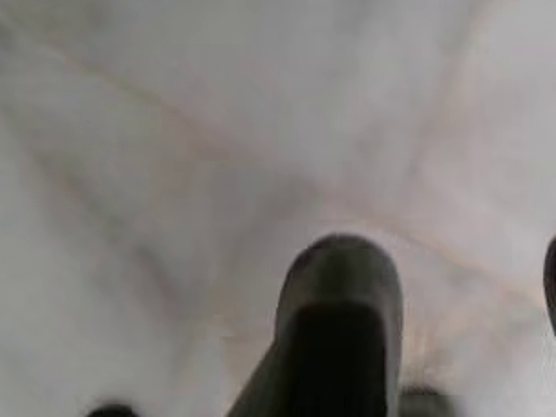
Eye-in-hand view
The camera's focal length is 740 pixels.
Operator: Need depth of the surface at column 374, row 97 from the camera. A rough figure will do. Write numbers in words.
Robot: Six hundred seventy-one millimetres.
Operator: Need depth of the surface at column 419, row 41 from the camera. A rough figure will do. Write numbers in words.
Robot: Six hundred sixty-seven millimetres.
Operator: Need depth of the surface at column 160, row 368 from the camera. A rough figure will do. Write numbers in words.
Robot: Six hundred seventy-nine millimetres.
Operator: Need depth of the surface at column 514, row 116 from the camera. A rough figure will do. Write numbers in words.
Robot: Six hundred thirty-four millimetres.
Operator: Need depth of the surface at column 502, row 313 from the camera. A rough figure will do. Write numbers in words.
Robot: Six hundred ten millimetres.
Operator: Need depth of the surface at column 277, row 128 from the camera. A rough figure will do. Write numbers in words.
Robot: Six hundred ninety-two millimetres.
